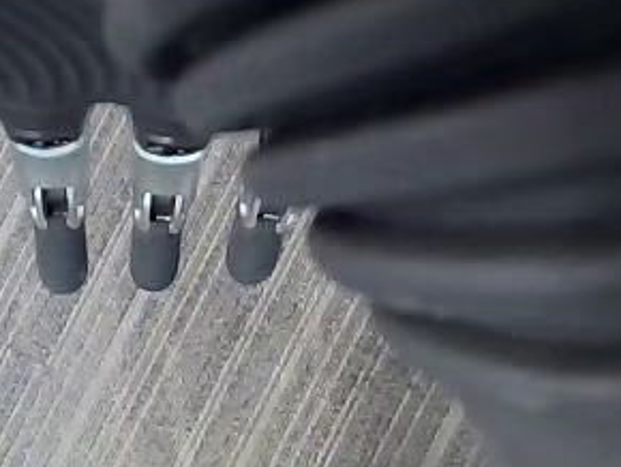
Q: Estimate the camera's range to the spot at (478, 279). A rough figure will do.
A: 110mm
Q: Which is at less depth: the spot at (73, 365) or the spot at (279, 95)?
A: The spot at (279, 95)
Q: Measure the spot at (463, 52) to the spot at (303, 345), straight line. A rough figure will do.
A: 513mm
Q: How far apart, point to point, are the spot at (478, 279) and the spot at (538, 172)? A rough figure will do.
A: 20mm
